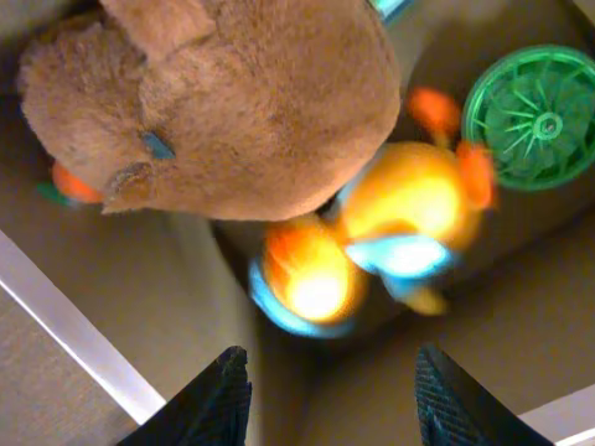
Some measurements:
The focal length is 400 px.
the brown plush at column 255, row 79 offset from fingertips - left by 21 mm, up by 59 mm and forward by 44 mm
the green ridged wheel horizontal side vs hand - right
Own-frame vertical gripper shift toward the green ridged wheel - up
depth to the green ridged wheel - 148 mm
